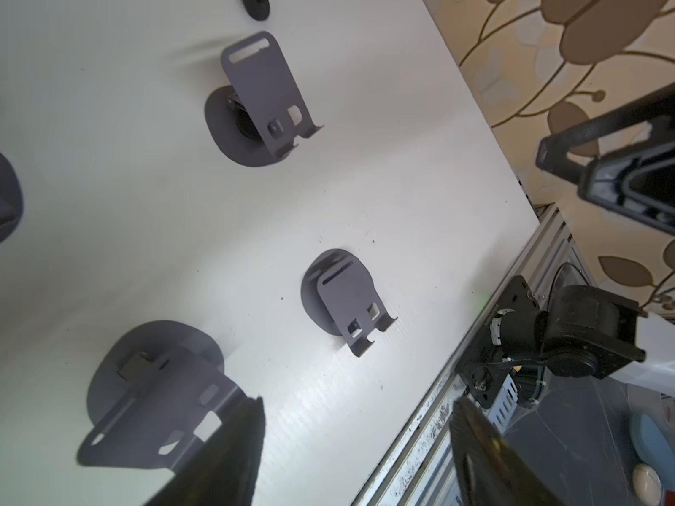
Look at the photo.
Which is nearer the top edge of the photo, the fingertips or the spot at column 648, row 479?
the fingertips

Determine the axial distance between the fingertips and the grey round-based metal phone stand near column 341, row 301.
6.8 inches

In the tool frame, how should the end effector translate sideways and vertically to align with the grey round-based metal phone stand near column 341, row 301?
left: 0.7 inches and down: 3.2 inches

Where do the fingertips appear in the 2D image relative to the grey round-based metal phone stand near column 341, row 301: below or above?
below

